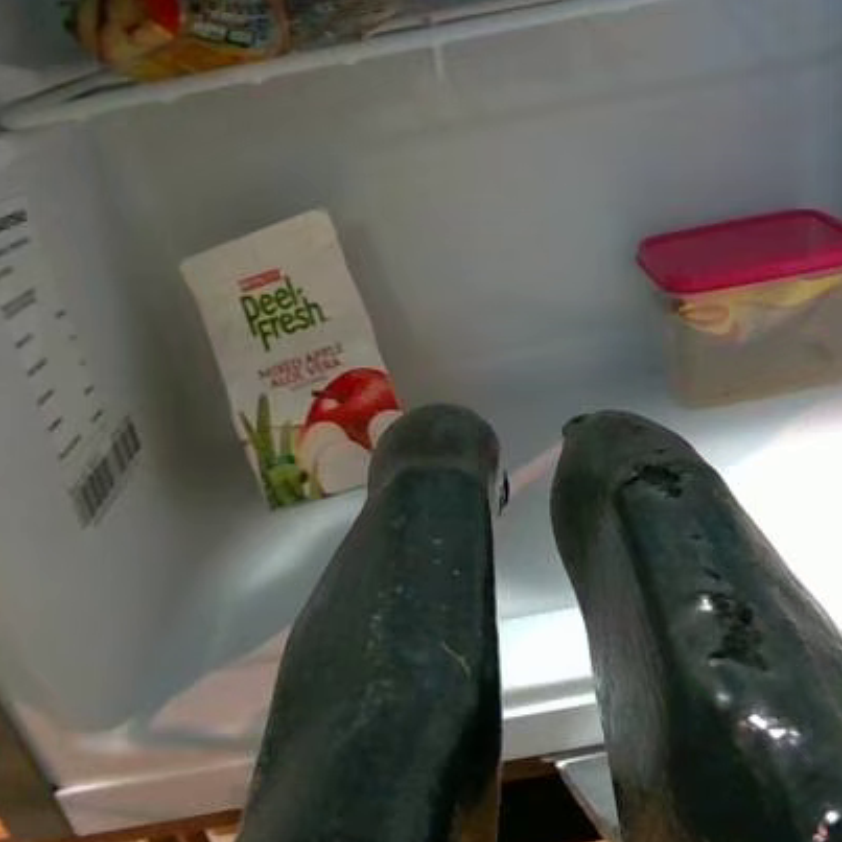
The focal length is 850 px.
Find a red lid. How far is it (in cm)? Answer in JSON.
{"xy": [803, 241], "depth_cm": 40.7}
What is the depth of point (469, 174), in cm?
41.6
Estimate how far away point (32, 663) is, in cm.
27.4
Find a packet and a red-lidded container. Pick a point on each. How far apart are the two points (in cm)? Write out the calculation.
Packet: at (310, 391), depth ≈ 37.9 cm
Red-lidded container: at (761, 291), depth ≈ 38.8 cm
Offset across the image ≈ 21.1 cm
Depth offset = 38.8 − 37.9 = 0.9 cm
Straight-line distance = √(offset across the image² + depth offset²) = √(21.1² + 0.9²) = 21.1 cm
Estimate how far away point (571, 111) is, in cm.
40.9
